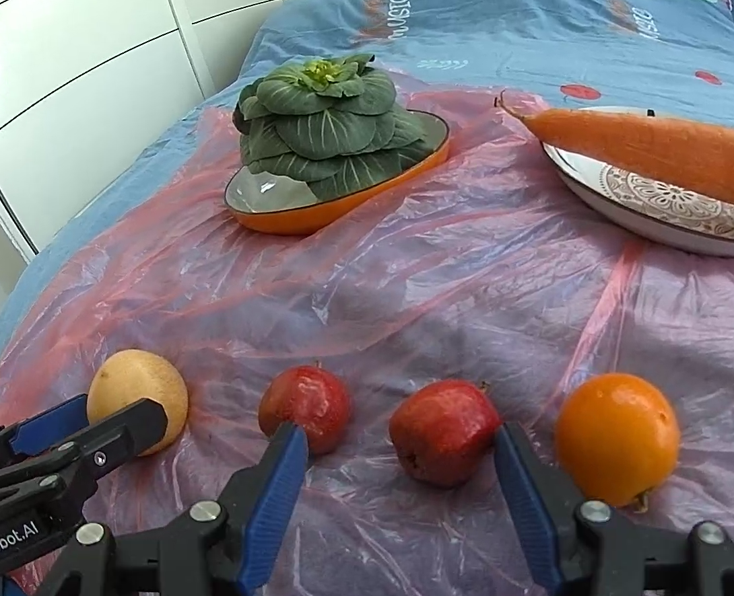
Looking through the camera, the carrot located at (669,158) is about 17.6 cm away.
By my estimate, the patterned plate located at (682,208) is 18.9 cm from the camera.
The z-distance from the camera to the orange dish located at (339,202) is 23.2 cm.
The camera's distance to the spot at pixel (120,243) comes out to 31.6 cm.
